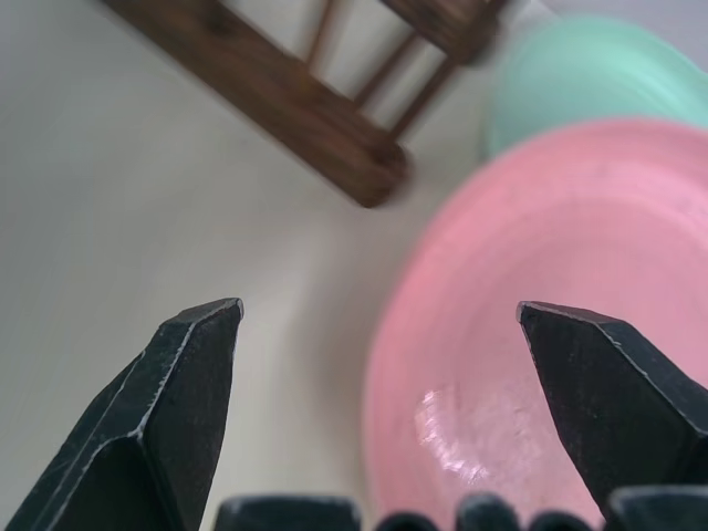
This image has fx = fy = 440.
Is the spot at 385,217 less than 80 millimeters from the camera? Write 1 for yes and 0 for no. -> 0
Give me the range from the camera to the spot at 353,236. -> 188 millimeters.
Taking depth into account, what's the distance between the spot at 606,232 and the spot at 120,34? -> 215 millimeters.
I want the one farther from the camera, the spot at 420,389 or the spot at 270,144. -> The spot at 270,144.
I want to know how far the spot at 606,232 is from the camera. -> 177 millimeters.
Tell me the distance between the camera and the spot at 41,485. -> 53 millimeters.
